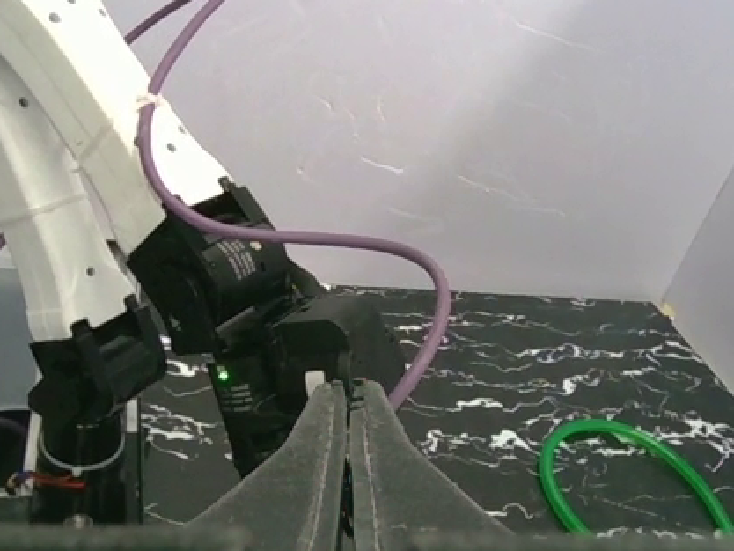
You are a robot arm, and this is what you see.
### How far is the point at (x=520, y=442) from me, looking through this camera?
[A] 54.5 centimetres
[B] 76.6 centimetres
B

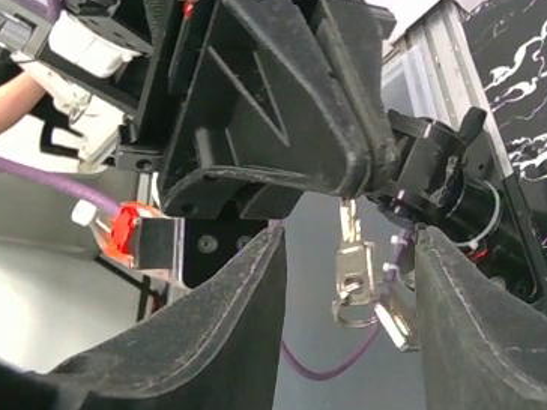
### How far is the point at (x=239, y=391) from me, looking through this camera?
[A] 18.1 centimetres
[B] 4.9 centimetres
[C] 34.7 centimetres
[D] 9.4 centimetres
D

